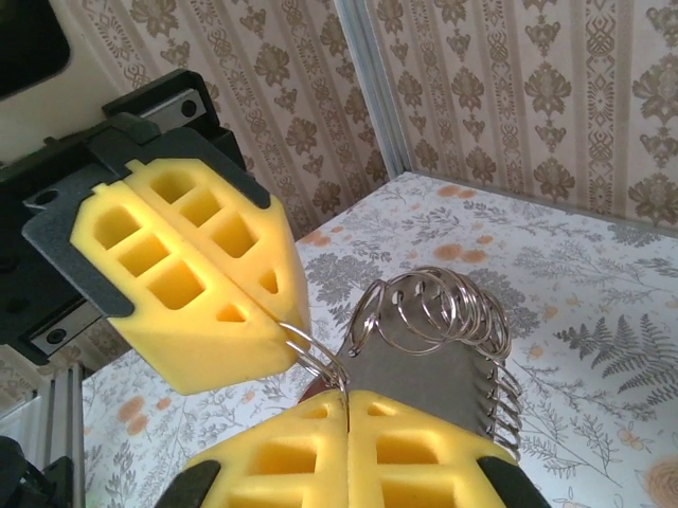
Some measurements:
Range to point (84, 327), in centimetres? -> Its depth is about 14.8 cm.
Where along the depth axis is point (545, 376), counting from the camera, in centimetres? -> I'd estimate 39.7 cm.
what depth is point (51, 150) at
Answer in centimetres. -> Its depth is about 11.7 cm.
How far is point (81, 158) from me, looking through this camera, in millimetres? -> 118 mm or so.
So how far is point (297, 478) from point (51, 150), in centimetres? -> That's roughly 11.4 cm.
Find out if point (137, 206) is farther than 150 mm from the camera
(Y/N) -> N
